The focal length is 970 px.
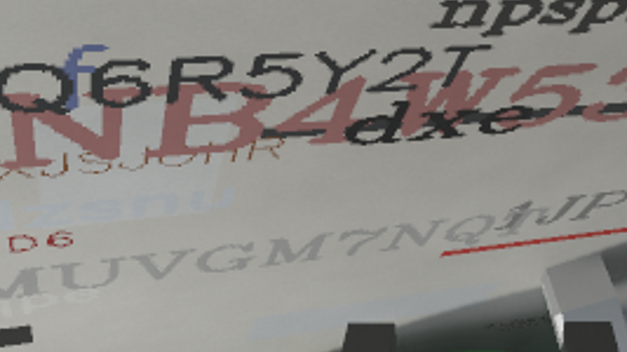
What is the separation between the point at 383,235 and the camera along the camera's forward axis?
8.71 inches

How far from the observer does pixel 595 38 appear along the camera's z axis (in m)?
0.158

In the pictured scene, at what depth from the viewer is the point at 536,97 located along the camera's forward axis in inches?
6.82

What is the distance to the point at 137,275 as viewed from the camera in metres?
0.213

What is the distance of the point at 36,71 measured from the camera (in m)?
0.138

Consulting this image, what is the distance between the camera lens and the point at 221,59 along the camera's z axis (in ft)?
0.471

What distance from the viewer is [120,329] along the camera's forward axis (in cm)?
24.1
